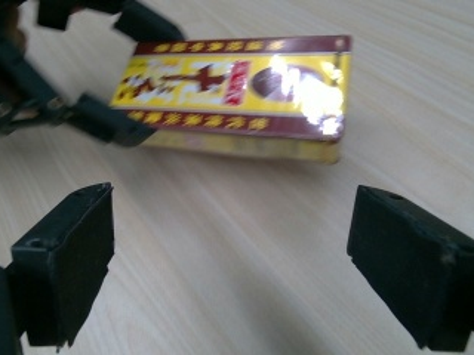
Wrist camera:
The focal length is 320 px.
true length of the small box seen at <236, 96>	11.8 centimeters.
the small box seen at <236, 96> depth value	15.6 centimeters.
